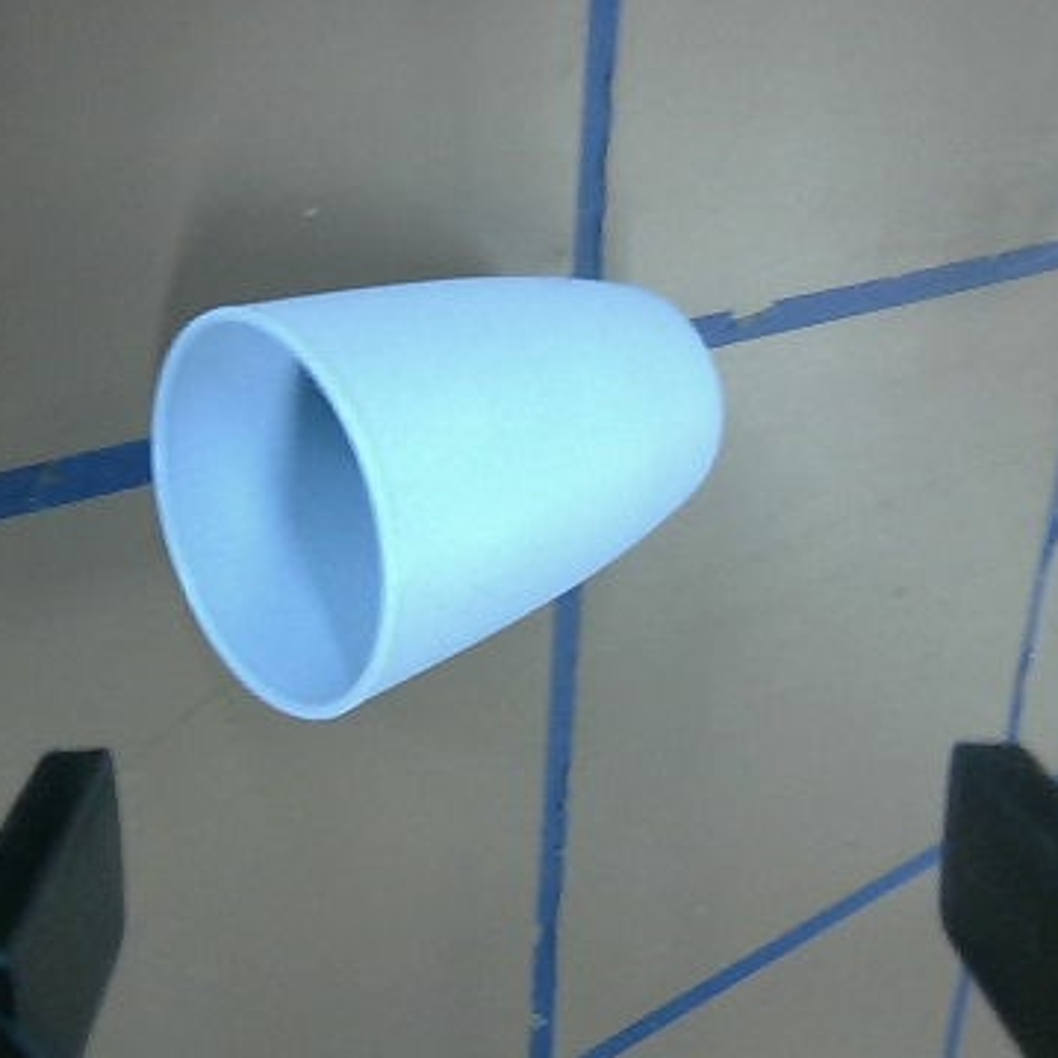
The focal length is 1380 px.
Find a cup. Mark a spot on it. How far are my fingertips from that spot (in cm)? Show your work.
Where the fingertips would meet: at (529, 775), depth ≈ 15.9 cm
Cup: at (390, 467), depth ≈ 23.1 cm
Forward = object depth - fingertip depth = 23.1 - 15.9 = 7.2 cm
Right of the fingertips ≈ -1.8 cm
Down from the fingertips ≈ -3.4 cm
Straight-line distance = sqrt(forward^2 + right^2 + down^2) = sqrt(7.2^2 + (-1.8)^2 + (-3.4)^2) = 8.2 cm
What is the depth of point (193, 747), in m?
0.312
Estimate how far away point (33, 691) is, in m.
0.284
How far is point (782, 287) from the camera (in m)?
0.386
